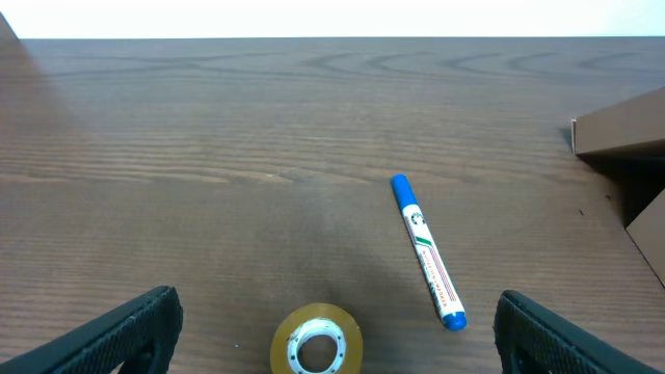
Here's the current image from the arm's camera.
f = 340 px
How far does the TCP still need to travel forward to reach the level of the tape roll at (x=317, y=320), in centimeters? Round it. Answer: Close to 9 cm.
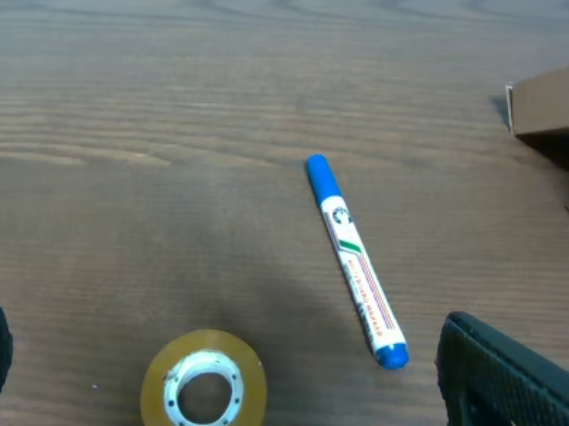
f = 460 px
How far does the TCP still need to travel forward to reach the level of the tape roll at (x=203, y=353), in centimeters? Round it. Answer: Close to 9 cm.
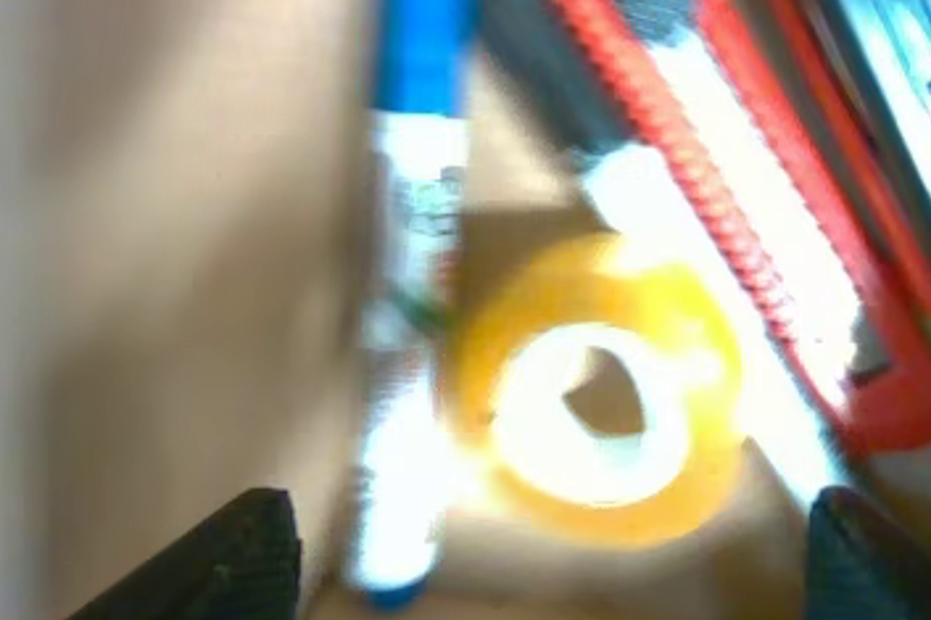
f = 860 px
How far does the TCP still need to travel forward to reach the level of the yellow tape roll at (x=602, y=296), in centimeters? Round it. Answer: Close to 7 cm.
